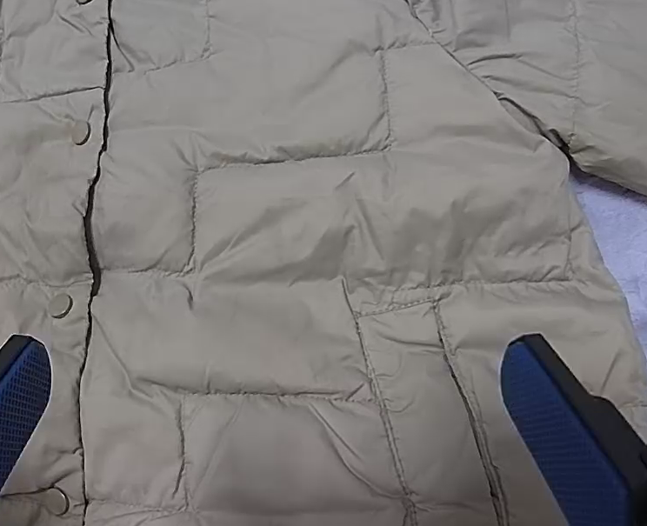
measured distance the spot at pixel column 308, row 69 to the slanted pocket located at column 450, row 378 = 168 mm.
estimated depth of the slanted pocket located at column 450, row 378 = 233 mm.
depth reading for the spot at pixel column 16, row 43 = 291 mm.
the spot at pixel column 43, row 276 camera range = 261 mm.
